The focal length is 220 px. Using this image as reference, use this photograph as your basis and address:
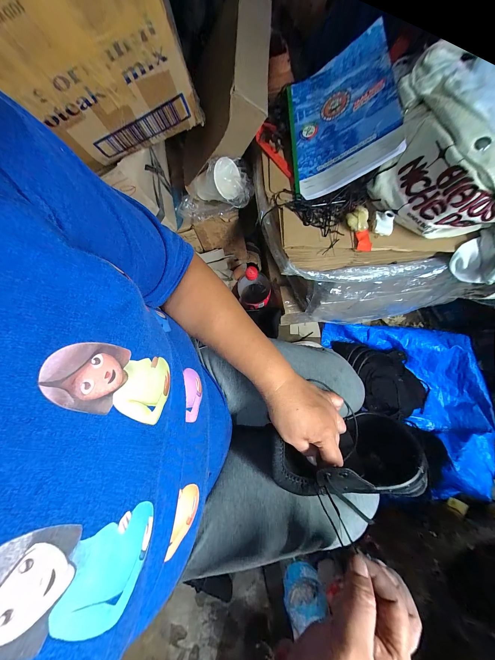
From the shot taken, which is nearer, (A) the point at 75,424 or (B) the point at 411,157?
(A) the point at 75,424

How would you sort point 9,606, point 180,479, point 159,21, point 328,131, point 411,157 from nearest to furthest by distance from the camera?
1. point 9,606
2. point 180,479
3. point 159,21
4. point 411,157
5. point 328,131

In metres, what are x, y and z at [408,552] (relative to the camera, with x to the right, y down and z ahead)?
(0.288, 0.398, 0.401)

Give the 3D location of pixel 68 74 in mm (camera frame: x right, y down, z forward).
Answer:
(-218, -311, 272)

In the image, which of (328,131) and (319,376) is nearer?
(319,376)

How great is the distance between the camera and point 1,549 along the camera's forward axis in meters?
0.098

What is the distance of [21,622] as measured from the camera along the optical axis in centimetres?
9.5

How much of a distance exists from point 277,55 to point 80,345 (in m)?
0.553

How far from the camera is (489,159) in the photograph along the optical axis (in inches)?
10.67

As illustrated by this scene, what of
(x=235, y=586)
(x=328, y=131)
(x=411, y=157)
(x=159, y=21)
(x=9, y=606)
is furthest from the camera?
(x=235, y=586)

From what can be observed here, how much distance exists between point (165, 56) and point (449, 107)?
1.219ft

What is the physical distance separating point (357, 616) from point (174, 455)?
0.185 meters

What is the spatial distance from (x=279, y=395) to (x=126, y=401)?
0.167 metres

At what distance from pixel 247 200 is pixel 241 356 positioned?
35.6cm

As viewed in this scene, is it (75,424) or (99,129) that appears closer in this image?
(75,424)

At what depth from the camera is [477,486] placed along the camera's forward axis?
567mm

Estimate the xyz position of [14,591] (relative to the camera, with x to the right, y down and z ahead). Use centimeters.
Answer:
(-10.1, 11.3, 9.7)

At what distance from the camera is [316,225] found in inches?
15.48

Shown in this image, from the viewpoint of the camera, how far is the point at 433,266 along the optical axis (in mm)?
406

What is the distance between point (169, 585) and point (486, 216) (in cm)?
54.7

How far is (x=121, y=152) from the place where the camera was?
38.4 centimetres

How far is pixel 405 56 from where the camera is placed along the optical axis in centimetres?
35.4

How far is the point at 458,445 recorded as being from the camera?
0.606m
